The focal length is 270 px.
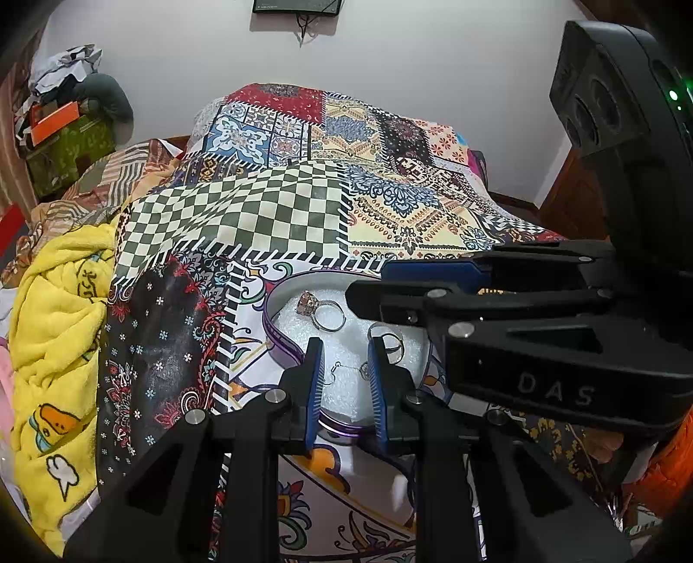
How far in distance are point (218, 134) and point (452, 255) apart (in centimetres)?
44.0

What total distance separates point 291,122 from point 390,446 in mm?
615

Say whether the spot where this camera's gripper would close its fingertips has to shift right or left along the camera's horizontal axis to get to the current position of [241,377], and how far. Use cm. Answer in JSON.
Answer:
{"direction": "left", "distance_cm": 6.2}

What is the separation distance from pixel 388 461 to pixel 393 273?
10.2 cm

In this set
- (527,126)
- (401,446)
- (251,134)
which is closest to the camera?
(401,446)

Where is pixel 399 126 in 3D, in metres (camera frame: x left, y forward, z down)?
(-0.138, 0.623, -0.409)

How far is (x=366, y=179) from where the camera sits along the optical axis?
283 mm

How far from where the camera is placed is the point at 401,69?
1051mm

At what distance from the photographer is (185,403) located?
0.431 feet

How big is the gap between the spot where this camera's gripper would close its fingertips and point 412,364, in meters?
0.038

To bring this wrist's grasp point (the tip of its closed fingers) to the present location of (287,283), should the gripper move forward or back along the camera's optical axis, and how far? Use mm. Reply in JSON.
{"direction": "forward", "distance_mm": 24}

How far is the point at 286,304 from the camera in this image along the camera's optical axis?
150mm

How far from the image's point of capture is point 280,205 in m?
0.217

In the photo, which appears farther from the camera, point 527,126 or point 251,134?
point 527,126

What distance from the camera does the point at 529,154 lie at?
1493 mm

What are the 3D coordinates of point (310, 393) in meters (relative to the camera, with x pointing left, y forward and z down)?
(0.012, 0.082, 0.038)

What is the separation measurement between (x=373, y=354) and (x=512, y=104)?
1.907m

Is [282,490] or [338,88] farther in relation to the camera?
[338,88]

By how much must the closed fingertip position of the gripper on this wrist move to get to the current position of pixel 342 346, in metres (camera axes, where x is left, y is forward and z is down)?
(0.003, 0.014, 0.003)

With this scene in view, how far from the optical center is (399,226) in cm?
24.1

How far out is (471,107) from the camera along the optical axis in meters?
1.233

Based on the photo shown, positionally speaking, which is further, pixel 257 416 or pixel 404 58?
pixel 404 58

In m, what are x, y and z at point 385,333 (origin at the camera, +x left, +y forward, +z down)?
(-0.021, 0.147, 0.031)

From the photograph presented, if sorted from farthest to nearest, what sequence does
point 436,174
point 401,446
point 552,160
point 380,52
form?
point 552,160 → point 380,52 → point 436,174 → point 401,446

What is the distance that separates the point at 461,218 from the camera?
28.7 cm

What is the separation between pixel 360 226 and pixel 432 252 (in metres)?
0.070

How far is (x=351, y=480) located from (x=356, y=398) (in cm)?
4.6
